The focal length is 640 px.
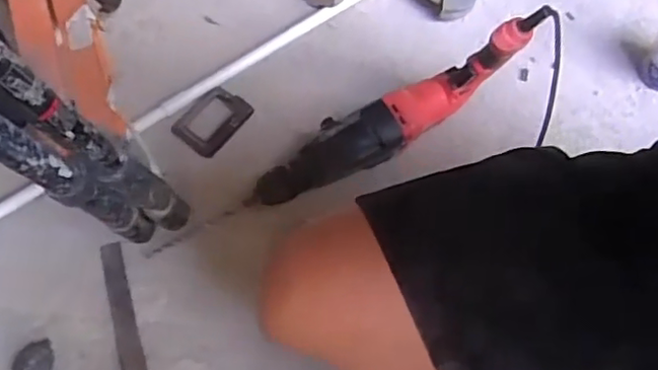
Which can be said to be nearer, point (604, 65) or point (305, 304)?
point (305, 304)

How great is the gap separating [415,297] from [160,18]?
75.1cm

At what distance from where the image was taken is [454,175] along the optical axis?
55.6 centimetres

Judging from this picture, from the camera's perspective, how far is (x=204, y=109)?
95.1 centimetres

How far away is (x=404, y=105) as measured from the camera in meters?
0.852

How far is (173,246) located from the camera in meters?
0.841

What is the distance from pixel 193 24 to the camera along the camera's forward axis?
1.041 m

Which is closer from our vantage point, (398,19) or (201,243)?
(201,243)

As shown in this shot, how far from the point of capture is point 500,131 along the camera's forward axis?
36.91 inches

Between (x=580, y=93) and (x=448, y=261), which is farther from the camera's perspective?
(x=580, y=93)

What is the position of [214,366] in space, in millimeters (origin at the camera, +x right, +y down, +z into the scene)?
(-142, 225, 798)

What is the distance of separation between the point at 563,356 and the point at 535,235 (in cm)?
8.9

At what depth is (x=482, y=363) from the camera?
18.72 inches

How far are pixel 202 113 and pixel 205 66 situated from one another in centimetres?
12.5

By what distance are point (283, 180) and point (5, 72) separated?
41.3cm

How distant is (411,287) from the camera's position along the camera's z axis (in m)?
0.477

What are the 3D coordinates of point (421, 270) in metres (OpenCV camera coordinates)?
(0.069, 0.064, 0.480)

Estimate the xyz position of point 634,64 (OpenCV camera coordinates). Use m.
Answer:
(0.472, -0.187, 0.982)

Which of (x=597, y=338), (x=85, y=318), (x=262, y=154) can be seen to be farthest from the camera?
(x=262, y=154)

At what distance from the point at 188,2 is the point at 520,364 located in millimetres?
809

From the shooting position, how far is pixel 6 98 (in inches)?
20.87

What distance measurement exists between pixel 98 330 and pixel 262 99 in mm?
392

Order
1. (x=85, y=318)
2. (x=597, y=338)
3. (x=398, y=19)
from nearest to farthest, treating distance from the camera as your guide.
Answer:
1. (x=597, y=338)
2. (x=85, y=318)
3. (x=398, y=19)
